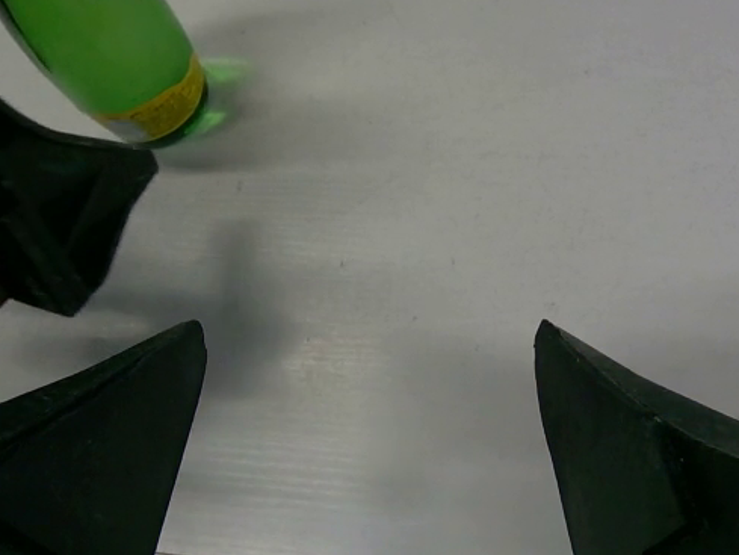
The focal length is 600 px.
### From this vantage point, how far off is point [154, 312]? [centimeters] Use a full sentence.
The distance between the lens and point [154, 312] is 30.0 cm.

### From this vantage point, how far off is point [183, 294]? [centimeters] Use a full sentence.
The distance between the lens and point [183, 294] is 30.1 cm.

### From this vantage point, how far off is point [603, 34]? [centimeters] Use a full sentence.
The distance between the lens and point [603, 34] is 30.8 cm.

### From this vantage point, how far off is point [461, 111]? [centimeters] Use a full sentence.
The distance between the lens and point [461, 111] is 30.8 cm.

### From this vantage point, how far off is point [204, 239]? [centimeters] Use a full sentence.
The distance between the lens and point [204, 239] is 30.9 cm.

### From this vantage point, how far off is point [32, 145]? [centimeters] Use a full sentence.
The distance between the lens and point [32, 145] is 20.1 cm.

